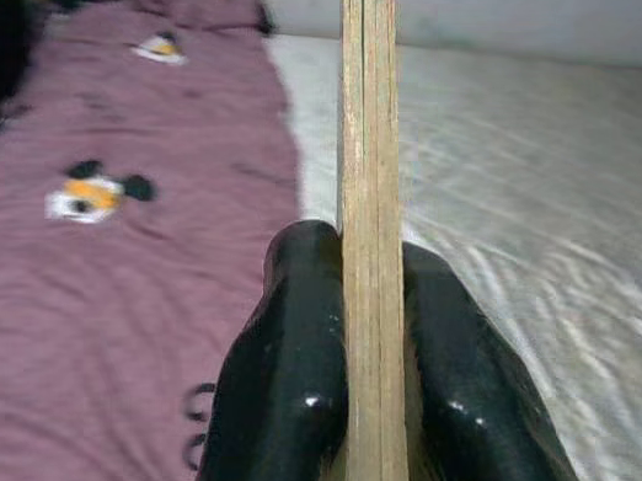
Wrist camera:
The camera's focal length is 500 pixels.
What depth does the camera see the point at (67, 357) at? 0.476 metres
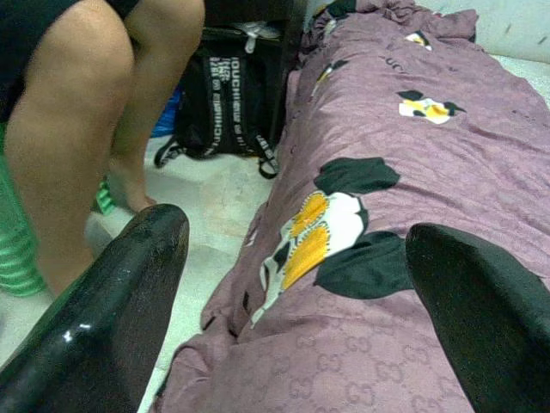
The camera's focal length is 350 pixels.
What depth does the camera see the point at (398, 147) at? 0.487 metres
